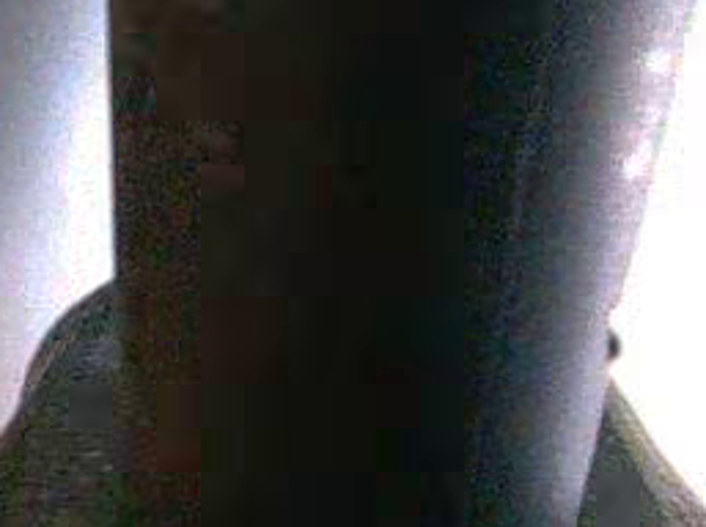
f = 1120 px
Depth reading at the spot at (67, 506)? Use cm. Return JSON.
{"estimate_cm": 6}
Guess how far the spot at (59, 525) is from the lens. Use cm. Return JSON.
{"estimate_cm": 6}
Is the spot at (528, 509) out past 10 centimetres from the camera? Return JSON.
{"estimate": false}
